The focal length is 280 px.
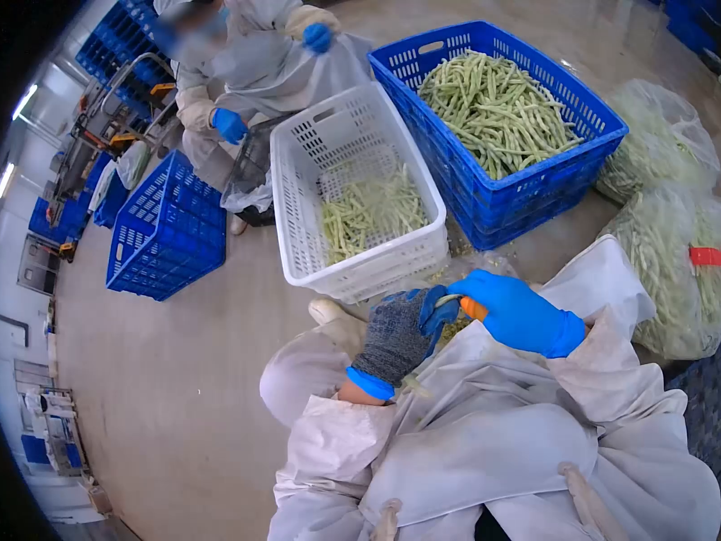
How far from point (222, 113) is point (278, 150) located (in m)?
0.25

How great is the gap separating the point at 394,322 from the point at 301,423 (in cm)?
16.8

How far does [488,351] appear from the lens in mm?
475

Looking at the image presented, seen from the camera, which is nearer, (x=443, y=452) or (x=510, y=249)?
(x=443, y=452)

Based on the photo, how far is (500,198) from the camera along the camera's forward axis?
51.2 centimetres

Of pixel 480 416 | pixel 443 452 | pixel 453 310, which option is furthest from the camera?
pixel 453 310

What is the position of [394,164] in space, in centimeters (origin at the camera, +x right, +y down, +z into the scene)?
(12.4, -41.3, 102.7)

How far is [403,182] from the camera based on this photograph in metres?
0.89

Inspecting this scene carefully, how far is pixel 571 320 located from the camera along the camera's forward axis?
221 mm

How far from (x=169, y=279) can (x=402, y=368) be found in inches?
51.48

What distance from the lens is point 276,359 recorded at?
0.49 meters

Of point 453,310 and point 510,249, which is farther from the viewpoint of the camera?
point 510,249

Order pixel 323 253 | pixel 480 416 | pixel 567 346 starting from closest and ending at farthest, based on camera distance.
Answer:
pixel 567 346 < pixel 480 416 < pixel 323 253

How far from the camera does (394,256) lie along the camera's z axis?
2.235ft

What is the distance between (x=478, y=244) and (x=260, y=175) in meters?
0.97

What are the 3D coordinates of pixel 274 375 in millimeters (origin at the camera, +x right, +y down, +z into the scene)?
(-162, 187, 468)

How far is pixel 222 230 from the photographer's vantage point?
1285 millimetres

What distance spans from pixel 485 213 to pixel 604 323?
0.43 metres

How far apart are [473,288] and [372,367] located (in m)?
0.14

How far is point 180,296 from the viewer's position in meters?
1.25

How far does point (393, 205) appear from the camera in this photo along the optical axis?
36.16 inches

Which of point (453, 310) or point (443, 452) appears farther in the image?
point (453, 310)

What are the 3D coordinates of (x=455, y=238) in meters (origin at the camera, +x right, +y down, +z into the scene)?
(0.310, -0.106, 0.871)
